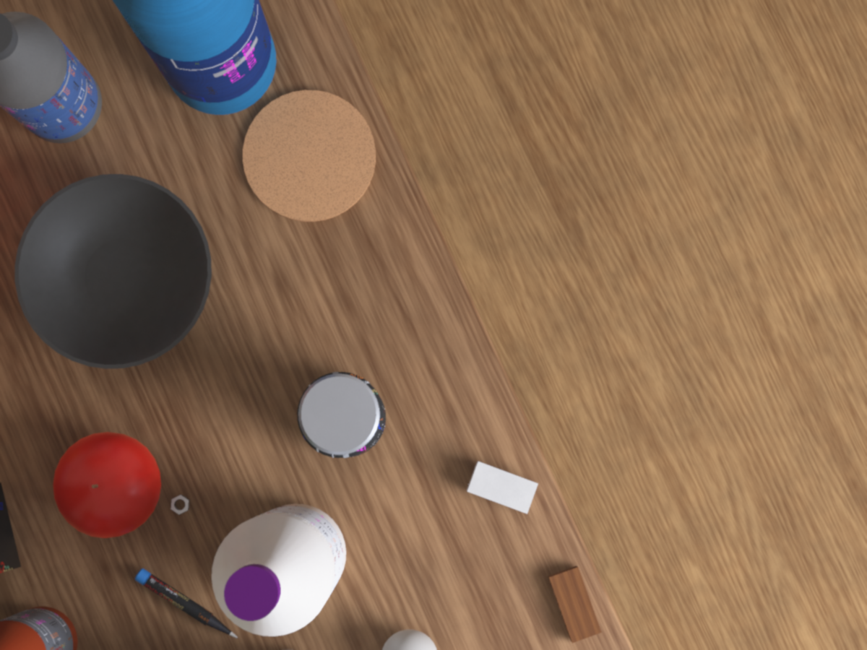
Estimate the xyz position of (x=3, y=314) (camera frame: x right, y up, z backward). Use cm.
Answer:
(-33.2, 0.8, -110.4)

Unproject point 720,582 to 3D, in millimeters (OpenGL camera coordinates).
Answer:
(360, -323, -1794)

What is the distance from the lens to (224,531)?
109.2 centimetres

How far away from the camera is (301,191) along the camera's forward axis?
3.646 ft

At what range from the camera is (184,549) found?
1.091 meters

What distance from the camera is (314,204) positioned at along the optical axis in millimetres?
1111

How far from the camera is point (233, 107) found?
1105mm

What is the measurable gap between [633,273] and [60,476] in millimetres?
966

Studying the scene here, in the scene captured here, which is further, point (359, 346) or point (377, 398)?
point (359, 346)

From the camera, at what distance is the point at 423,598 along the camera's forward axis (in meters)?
1.090

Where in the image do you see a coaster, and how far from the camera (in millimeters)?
[309, 155], 1114 millimeters

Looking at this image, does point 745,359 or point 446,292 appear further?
point 745,359

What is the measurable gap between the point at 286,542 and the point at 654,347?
101.6 cm

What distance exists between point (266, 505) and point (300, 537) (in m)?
0.207

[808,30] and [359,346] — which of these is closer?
[359,346]

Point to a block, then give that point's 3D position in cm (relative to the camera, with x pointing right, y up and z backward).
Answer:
(502,487), at (5.2, -12.2, -107.8)

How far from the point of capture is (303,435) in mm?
1001

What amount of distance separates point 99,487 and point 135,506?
0.098 ft

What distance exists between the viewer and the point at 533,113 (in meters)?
1.843
